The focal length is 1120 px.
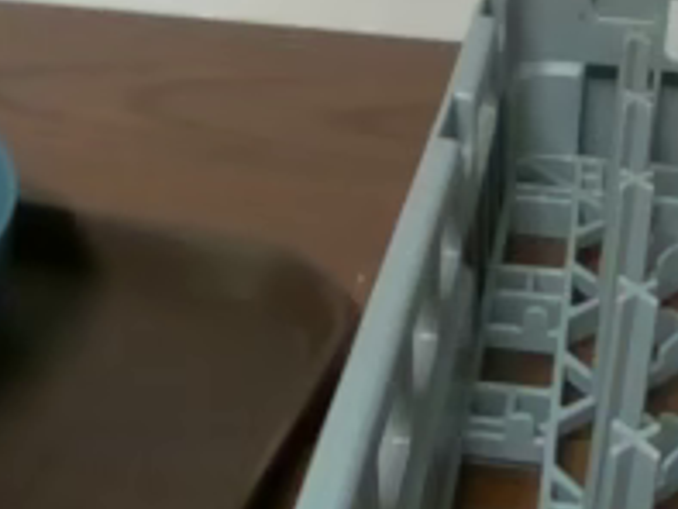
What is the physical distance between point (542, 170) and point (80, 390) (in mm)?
200

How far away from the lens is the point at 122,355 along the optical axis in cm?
39.2

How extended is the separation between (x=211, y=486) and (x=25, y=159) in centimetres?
22.5

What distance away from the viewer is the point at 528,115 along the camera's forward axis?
0.453 metres

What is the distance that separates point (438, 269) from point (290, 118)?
0.861ft

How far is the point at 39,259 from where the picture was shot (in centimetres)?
44.0

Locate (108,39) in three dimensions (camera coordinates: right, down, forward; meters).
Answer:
(-0.120, -0.116, 0.617)

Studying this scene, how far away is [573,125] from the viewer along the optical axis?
17.98 inches

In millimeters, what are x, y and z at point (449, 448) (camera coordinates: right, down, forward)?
(31, 53, 306)

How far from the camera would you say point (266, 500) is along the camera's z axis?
0.335 metres

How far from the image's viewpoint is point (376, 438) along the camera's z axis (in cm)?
21.7

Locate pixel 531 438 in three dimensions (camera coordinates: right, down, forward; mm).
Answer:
(57, 54, 326)

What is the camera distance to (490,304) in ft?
1.251

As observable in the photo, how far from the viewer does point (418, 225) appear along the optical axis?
0.271 metres

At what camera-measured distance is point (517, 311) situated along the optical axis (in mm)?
384
